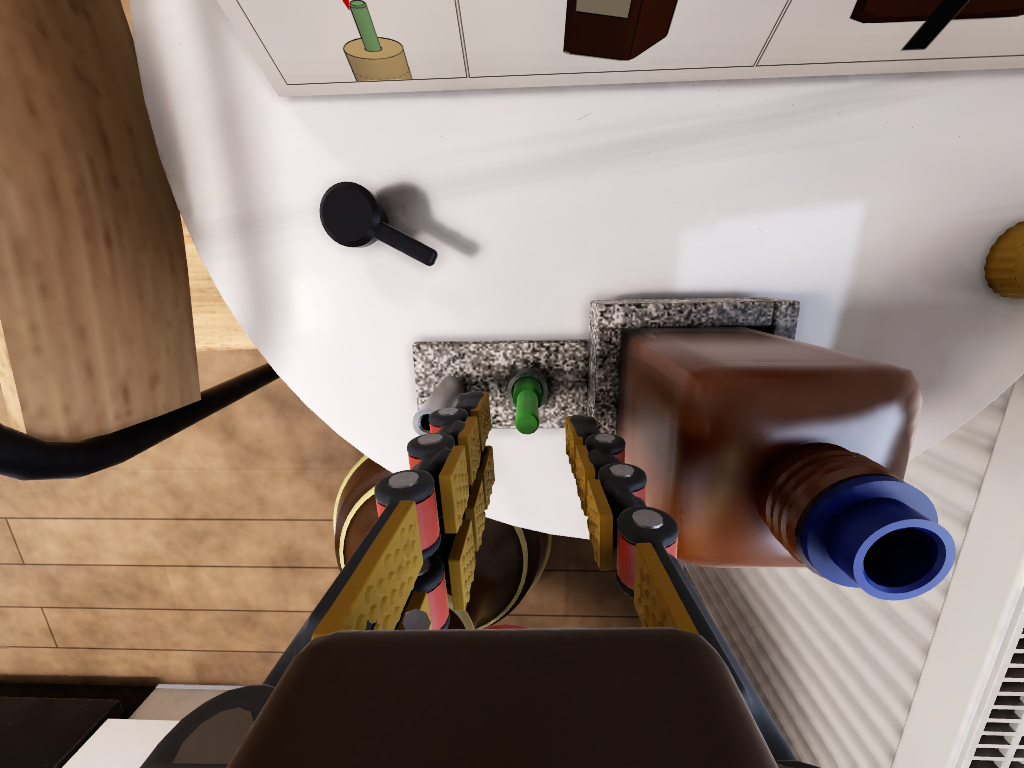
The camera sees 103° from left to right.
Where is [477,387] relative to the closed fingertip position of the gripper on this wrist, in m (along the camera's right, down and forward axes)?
(-0.030, -0.027, 0.102)

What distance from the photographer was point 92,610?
4.171 ft

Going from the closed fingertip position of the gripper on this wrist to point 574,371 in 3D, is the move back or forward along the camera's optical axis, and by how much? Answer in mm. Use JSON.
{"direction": "forward", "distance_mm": 97}

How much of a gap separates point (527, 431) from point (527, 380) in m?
0.05

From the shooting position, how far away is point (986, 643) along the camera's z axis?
315 mm

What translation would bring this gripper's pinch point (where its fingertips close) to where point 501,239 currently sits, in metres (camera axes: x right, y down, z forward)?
(-0.013, -0.119, 0.085)

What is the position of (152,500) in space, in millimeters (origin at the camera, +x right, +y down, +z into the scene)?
(-1025, 332, 1155)

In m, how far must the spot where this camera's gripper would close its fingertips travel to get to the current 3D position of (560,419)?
0.11

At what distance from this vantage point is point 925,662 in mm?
365

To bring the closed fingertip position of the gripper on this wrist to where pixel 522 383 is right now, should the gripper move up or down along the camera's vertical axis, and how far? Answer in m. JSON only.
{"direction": "up", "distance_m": 0.029}

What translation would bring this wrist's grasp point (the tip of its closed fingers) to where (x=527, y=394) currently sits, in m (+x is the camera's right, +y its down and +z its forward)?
(0.002, -0.023, 0.063)

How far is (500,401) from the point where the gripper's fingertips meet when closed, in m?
0.11

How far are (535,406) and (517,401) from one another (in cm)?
1.7

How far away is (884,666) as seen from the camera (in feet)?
1.34

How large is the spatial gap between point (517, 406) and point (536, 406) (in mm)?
10

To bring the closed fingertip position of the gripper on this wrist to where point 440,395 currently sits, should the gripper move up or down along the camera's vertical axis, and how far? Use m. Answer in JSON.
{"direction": "up", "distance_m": 0.023}

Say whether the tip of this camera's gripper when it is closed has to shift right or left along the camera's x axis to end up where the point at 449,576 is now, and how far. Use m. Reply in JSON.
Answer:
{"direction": "left", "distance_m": 0.026}

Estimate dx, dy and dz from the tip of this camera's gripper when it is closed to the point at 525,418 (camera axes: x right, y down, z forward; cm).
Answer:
(0.0, -1.2, 3.5)

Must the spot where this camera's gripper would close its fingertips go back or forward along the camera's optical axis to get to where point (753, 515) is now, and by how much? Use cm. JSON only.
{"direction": "back", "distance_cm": 2.7}

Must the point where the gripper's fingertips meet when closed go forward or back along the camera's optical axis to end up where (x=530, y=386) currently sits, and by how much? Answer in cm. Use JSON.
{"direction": "forward", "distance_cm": 7.2}
